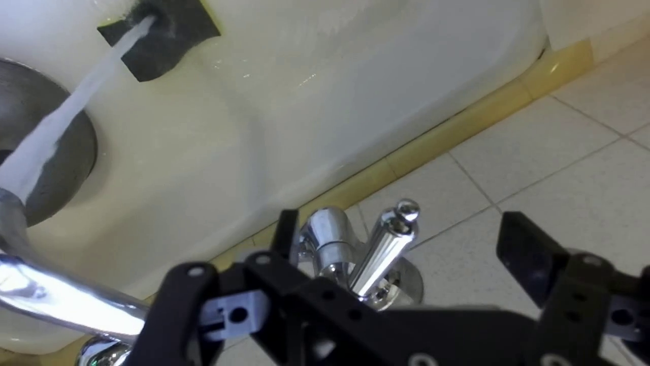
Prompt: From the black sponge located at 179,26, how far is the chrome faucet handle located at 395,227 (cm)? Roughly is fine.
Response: The distance from the black sponge located at 179,26 to the chrome faucet handle located at 395,227 is 38cm.

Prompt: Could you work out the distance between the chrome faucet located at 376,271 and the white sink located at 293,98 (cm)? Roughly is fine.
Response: The distance from the chrome faucet located at 376,271 to the white sink located at 293,98 is 37cm.

